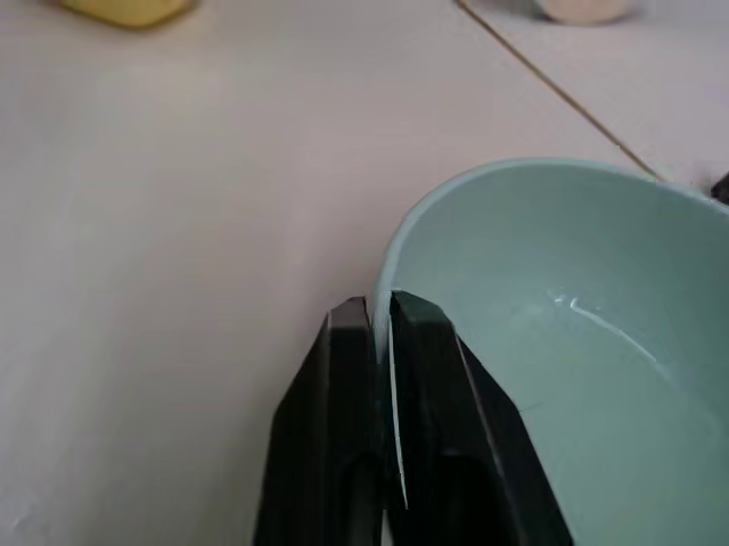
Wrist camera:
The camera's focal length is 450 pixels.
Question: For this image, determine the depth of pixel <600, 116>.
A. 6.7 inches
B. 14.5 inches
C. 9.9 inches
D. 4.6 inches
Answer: C

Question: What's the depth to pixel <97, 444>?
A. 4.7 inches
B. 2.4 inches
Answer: A

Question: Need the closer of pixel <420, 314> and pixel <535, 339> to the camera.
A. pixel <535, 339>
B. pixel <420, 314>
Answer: B

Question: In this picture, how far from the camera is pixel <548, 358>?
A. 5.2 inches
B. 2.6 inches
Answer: A

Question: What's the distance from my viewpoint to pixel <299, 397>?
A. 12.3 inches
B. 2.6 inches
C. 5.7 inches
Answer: B

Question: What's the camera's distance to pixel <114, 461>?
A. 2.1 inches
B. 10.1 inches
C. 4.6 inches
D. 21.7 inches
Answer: C

